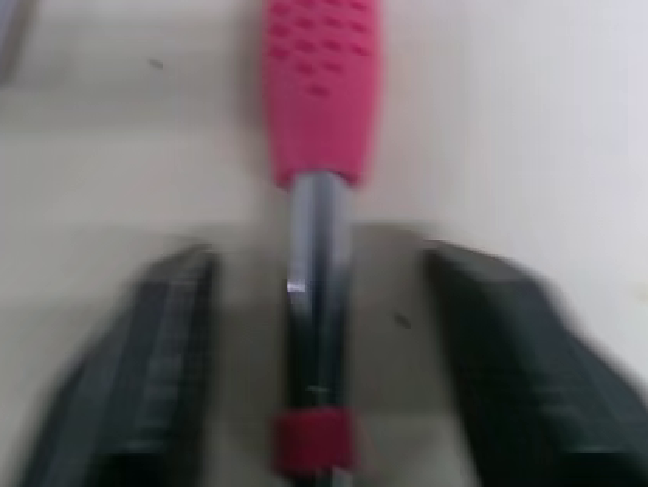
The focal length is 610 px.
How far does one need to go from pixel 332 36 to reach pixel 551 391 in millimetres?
66

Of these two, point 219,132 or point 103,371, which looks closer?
point 103,371

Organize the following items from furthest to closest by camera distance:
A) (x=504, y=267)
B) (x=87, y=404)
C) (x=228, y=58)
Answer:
(x=228, y=58), (x=504, y=267), (x=87, y=404)

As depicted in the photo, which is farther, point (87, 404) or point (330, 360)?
point (330, 360)

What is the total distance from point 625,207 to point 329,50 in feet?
0.193

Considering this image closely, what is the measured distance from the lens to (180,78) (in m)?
0.112

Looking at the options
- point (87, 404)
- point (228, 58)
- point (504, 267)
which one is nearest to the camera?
point (87, 404)

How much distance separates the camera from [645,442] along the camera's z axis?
0.065m

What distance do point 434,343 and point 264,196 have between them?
3.8 centimetres

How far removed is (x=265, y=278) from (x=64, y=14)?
6.5 cm

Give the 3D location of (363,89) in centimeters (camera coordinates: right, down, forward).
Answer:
(0.7, -2.7, 10.4)

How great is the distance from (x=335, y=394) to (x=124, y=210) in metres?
0.049

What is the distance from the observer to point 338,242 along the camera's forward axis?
90 mm

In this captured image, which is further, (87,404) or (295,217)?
(295,217)

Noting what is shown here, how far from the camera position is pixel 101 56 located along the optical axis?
0.111 metres

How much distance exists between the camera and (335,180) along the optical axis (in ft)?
0.317

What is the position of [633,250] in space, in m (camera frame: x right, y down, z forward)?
(0.053, 0.001, 0.110)

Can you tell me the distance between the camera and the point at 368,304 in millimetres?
103

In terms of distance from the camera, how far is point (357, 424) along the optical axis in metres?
0.097

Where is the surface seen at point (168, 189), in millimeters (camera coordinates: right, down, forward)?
(-28, -10, 106)

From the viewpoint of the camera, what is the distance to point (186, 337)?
2.74 inches

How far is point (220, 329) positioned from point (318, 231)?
0.083 feet

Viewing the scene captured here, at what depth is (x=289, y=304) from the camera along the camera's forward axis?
0.090 metres
